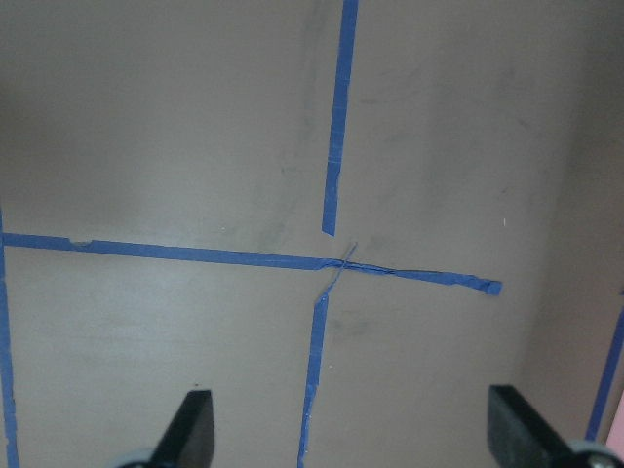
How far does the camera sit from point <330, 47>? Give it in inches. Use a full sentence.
From the viewpoint of this photo, point <330, 47> is 11.9 inches away.
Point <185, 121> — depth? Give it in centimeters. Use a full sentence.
In this image, the depth of point <185, 121> is roughly 31.3 centimeters.
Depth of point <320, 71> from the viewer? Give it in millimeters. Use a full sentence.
Point <320, 71> lies at roughly 305 millimeters from the camera.
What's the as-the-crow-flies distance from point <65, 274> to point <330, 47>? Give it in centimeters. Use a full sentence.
In the real scene, point <65, 274> and point <330, 47> are separated by 25.3 centimeters, point to point.
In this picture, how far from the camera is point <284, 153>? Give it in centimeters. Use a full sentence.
Measured from the camera, point <284, 153> is 31.8 centimeters away.
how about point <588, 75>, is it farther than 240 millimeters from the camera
Yep.
